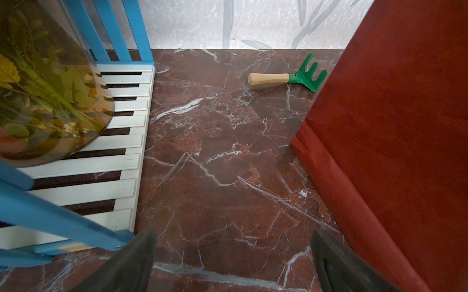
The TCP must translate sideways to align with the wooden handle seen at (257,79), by 4.8 centimeters right.
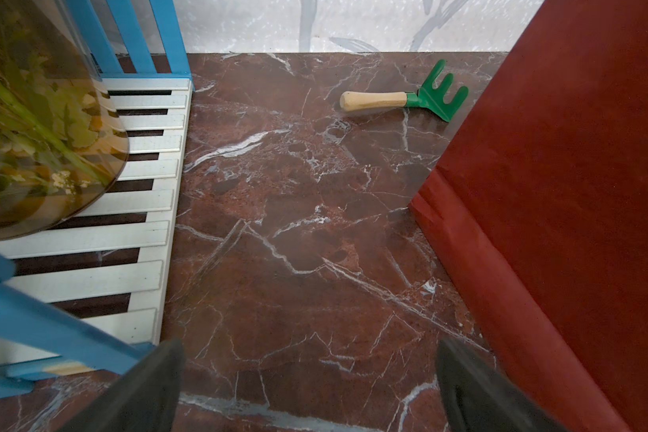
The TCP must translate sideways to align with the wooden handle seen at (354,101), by 5.5 centimeters right.
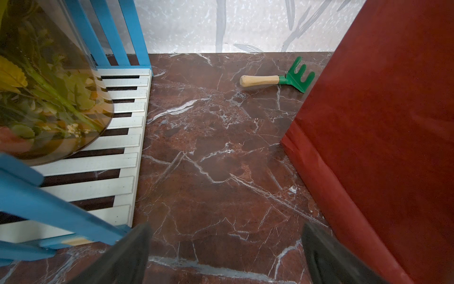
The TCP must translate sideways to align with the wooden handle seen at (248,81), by 4.6 centimeters right.
